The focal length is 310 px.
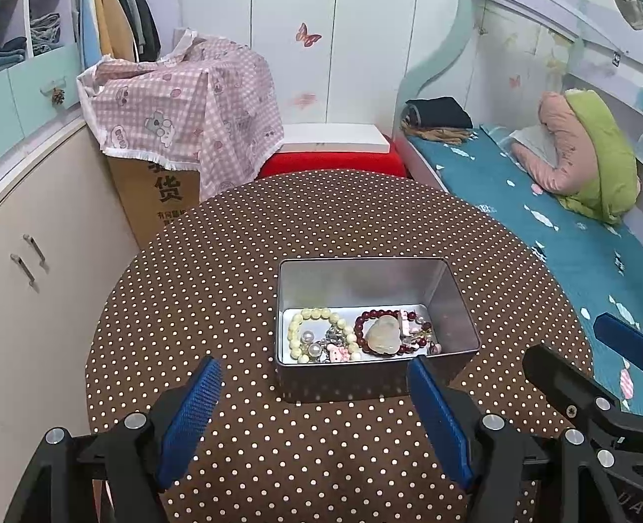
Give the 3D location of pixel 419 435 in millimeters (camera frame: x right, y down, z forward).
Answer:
(80, 138, 210)

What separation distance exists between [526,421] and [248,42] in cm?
169.9

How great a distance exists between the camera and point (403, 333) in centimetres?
26.7

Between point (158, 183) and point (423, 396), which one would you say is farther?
point (158, 183)

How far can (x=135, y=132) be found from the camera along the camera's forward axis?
791 millimetres

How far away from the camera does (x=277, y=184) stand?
0.465 meters

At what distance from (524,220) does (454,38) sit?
1067 millimetres

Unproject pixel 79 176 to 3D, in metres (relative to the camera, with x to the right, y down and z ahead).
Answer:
(-0.761, -0.283, 0.724)

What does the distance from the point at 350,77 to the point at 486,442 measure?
1.703 m

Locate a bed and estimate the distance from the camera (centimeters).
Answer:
[564, 241], 89.5 centimeters

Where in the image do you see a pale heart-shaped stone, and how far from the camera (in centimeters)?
[382, 338], 26.2 centimeters

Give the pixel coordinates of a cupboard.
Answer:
(11, 266)

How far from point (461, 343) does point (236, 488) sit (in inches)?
8.14

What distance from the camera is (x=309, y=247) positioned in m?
0.365

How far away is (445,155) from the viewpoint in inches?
50.20

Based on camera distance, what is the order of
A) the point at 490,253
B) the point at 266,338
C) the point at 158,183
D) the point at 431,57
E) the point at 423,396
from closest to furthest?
the point at 423,396 < the point at 266,338 < the point at 490,253 < the point at 158,183 < the point at 431,57

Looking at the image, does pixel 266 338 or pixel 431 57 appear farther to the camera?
pixel 431 57

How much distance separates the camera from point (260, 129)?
1.244m

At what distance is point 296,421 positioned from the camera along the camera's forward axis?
0.218 m

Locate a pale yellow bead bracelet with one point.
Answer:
(316,314)

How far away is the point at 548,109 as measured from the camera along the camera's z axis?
1092mm

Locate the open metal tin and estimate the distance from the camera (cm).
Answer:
(457, 305), 23.2 cm
